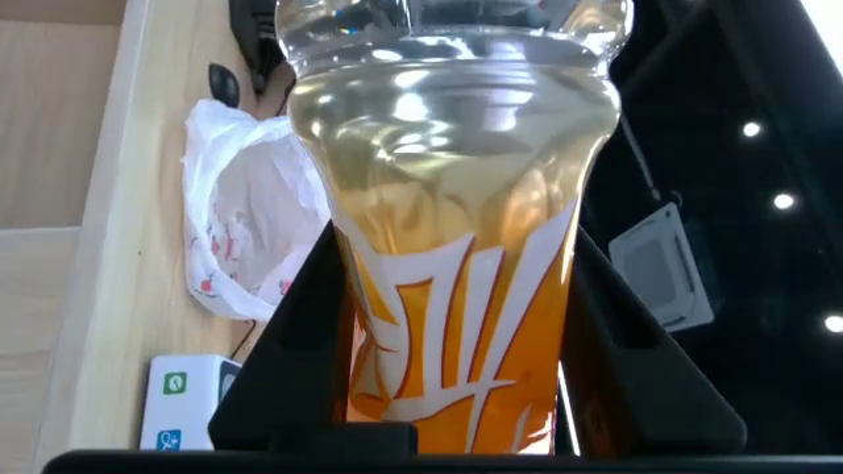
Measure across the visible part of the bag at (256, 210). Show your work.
Actual size ≈ 25.7 cm
Edges: (256, 120), (256, 319)
Apparent size = 319 - 120 = 199 px
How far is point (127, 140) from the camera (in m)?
0.352
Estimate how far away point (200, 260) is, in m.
0.481
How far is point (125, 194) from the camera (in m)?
0.351
